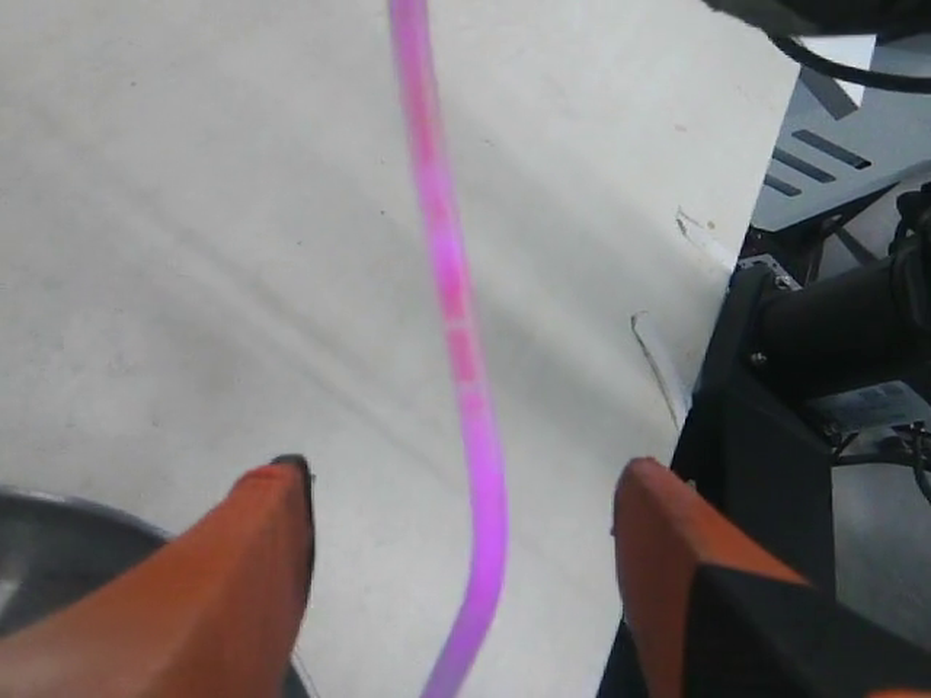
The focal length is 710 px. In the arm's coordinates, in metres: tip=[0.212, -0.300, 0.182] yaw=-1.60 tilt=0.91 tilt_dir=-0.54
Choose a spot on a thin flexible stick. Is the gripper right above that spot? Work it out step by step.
Thin flexible stick: pixel (418, 101)
Where the gripper would land: (207, 567)
Error right in the image ≈ 0.076 m
Error up in the image ≈ 0.235 m
Image right, in the arm's axes = (cos(yaw), sin(yaw)) = (cos(-1.60), sin(-1.60)) = (-0.029, -1.000)
Image up, in the arm's axes = (-sin(yaw), cos(yaw)) = (1.000, -0.029)
Move = error right · image right + error up · image up = 0.076 · (-0.029, -1.000) + 0.235 · (1.000, -0.029) = (0.233, -0.083) m
Target = tip + move = (0.212, -0.300) + (0.233, -0.083) = (0.445, -0.383) m
Length of the move = √(0.233² + (-0.083)²) = 0.247 m
Lined up (within 0.02 m)? 0.247 ≥ 0.02, so no
